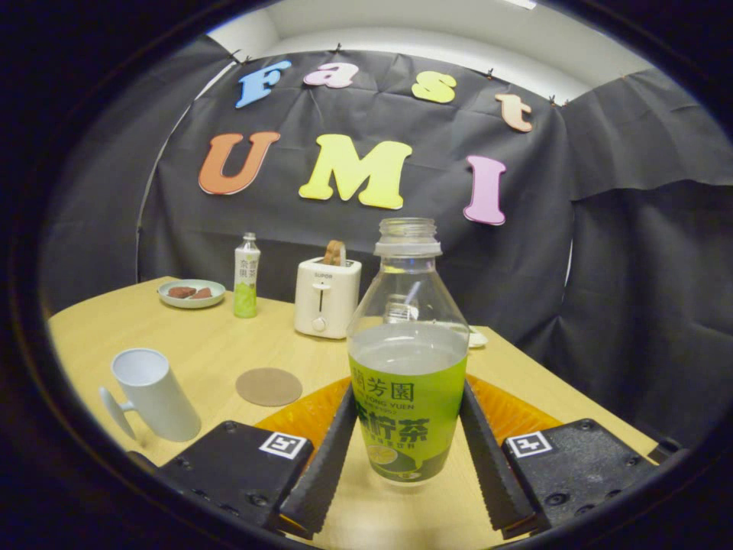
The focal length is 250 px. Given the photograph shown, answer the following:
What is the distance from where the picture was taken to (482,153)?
0.73 metres

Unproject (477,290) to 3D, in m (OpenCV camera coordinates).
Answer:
(0.367, 0.060, 0.759)

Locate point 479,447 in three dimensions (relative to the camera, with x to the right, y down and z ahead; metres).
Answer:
(0.042, 0.082, 0.068)

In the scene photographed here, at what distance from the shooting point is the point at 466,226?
29.28 inches

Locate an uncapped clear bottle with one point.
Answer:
[408, 305]

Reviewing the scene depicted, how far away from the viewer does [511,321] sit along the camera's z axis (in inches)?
29.62

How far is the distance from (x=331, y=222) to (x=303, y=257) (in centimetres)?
15.0

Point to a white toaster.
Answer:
(327, 296)

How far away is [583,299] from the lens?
1.982 feet

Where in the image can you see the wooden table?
[220, 347]

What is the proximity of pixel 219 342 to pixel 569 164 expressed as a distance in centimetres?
134.3

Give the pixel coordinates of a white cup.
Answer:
[152, 393]

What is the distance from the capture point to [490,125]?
718 millimetres

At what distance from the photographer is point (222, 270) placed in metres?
0.73

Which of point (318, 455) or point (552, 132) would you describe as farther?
point (552, 132)

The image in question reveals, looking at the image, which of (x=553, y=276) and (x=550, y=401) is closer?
(x=550, y=401)

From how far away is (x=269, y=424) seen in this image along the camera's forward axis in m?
0.09

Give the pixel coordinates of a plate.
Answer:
(191, 293)

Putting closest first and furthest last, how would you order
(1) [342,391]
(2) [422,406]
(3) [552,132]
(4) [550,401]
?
(2) [422,406], (1) [342,391], (4) [550,401], (3) [552,132]

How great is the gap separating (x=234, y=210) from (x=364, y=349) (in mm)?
813

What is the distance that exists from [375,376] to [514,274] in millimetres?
823

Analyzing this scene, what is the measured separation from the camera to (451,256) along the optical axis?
0.75m

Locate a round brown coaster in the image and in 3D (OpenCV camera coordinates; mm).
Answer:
[269,387], at (-136, 165, 274)
